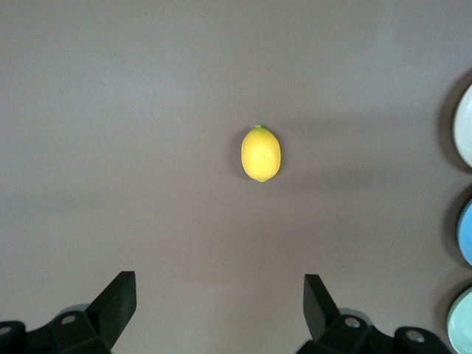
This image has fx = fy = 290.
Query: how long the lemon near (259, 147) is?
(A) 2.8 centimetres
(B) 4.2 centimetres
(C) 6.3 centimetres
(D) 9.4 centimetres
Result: D
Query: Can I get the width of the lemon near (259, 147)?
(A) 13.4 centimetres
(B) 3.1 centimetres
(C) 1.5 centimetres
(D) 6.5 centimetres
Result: D
